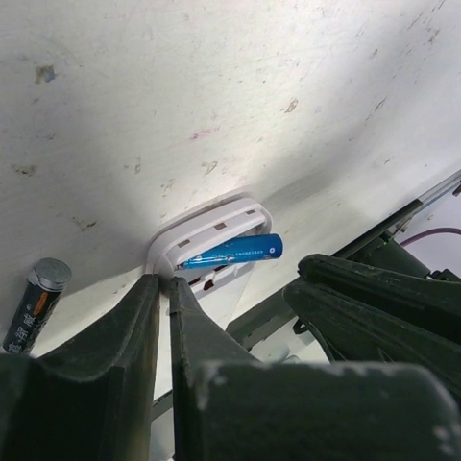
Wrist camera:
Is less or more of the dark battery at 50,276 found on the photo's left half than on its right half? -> More.
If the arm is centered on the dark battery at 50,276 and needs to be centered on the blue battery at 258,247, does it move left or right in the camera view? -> Right.
